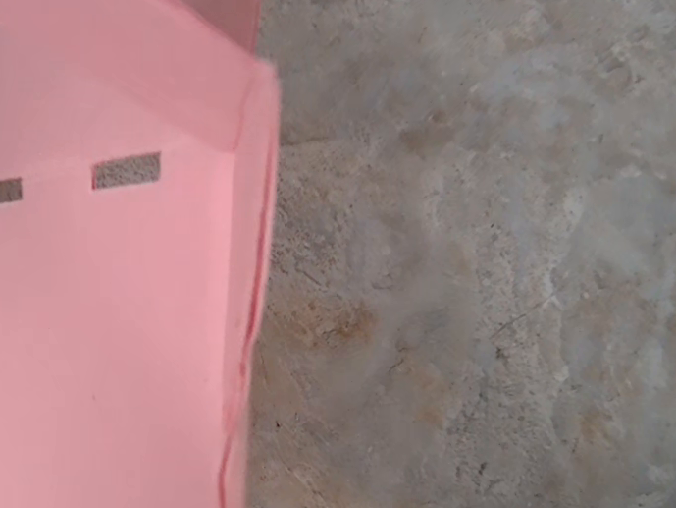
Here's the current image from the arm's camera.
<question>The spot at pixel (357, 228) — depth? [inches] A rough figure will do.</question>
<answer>It's roughly 9 in from the lens.</answer>
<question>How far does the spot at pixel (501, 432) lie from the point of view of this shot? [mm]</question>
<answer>Roughly 213 mm.</answer>
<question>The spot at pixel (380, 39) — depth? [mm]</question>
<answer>232 mm, roughly.</answer>
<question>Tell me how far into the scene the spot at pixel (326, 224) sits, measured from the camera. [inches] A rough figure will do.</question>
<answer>The depth is 8 in.</answer>
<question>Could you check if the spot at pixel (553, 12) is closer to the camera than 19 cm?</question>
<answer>no</answer>
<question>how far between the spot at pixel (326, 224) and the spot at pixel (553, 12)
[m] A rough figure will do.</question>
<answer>Just about 0.10 m.</answer>
